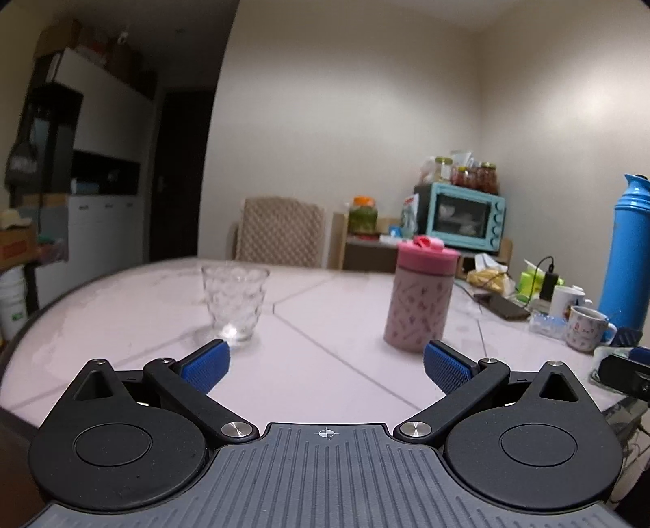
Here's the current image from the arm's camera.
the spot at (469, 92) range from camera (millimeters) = 1493
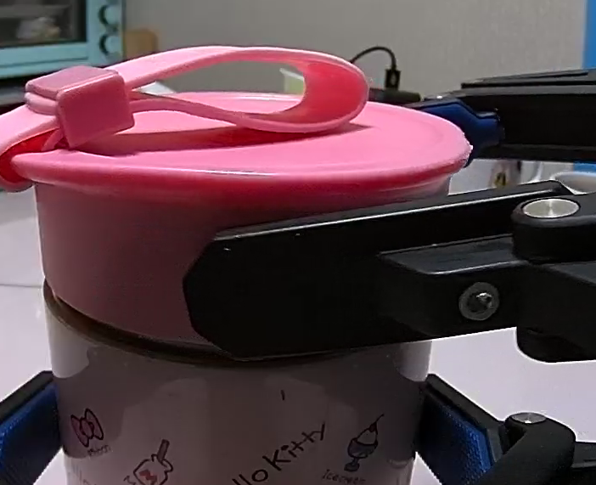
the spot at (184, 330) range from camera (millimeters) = 89
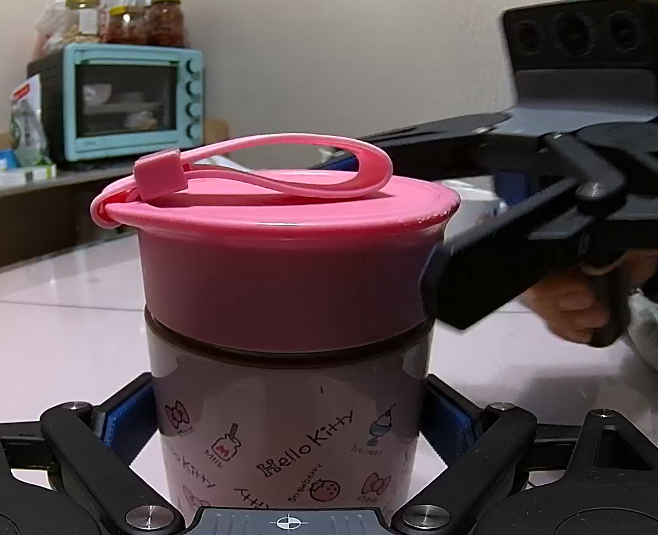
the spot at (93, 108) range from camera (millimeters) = 985
